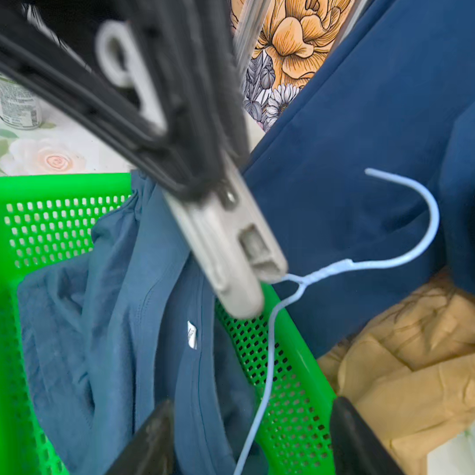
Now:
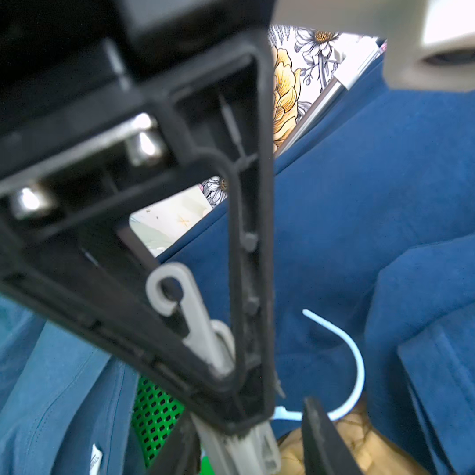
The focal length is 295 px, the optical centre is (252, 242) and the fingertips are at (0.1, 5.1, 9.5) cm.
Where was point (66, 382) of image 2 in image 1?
[159, 273]
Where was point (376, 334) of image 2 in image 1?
[453, 179]
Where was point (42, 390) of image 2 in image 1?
[143, 281]
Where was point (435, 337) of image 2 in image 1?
out of view
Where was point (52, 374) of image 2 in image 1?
[148, 269]
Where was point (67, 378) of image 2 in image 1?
[160, 271]
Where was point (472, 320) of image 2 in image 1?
out of view
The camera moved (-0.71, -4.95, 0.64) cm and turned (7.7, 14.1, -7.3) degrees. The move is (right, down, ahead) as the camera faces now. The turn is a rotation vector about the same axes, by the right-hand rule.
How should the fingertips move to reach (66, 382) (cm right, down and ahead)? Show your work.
Match in image 1: (159, 273)
Lens distortion: small, but non-square pixels can throw off triangulation
Estimated depth ≈ 19.9 cm
Right of the camera ≈ -12.6 cm
Down from the camera ≈ 8.8 cm
From the fingertips = (right, down, depth) - fingertips = (-12.6, 8.8, 19.9) - (0.1, 5.1, 9.5) = (-12.7, 3.7, 10.4) cm
Would closing now pinch that exact spot? no
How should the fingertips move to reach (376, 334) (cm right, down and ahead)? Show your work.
Match in image 1: (453, 179)
Lens distortion: small, but non-square pixels can throw off triangulation
Estimated depth ≈ 18.2 cm
Right of the camera ≈ 7.7 cm
Down from the camera ≈ 5.3 cm
From the fingertips = (right, down, depth) - fingertips = (7.7, 5.3, 18.2) - (0.1, 5.1, 9.5) = (7.6, 0.2, 8.7) cm
Would closing now pinch that exact spot? no
